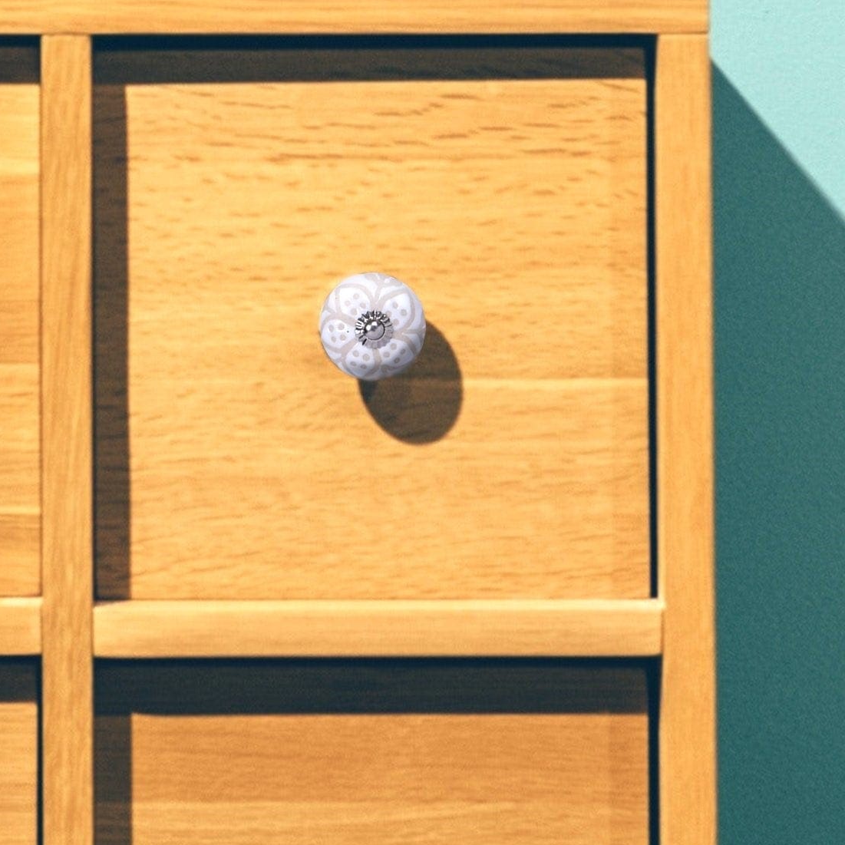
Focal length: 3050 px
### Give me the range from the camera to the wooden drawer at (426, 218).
115.0 centimeters

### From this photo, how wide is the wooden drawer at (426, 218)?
22.5 centimeters

